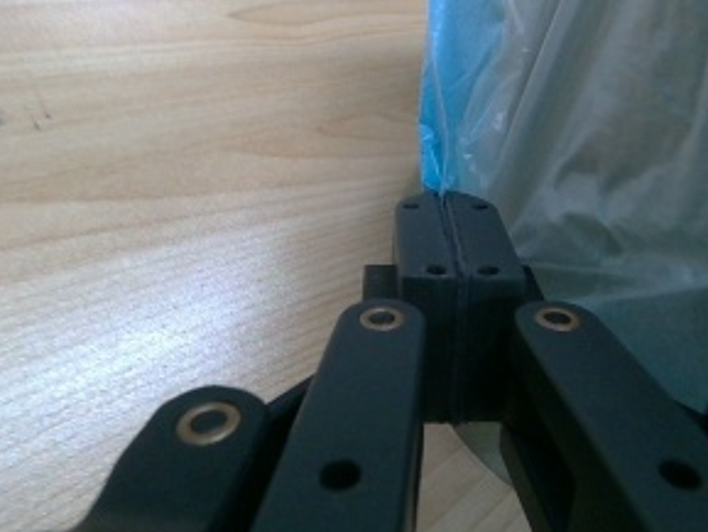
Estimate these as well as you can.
1. What's the depth to the surface at [57, 403] in centimetres? Just the number.
13.1
2. Which one's further back, the surface at [407, 101] or the surface at [189, 239]?
surface at [407, 101]
3. Can you tell how far the surface at [214, 94] is from the camera in centimetres? Just the number.
18.1
4. Is the separation between the surface at [486, 111] and the camera under 21 centimetres? Answer yes or no.
yes
5. how about the surface at [295, 332], is it farther than 30 centimetres from the camera
Answer yes or no.
no
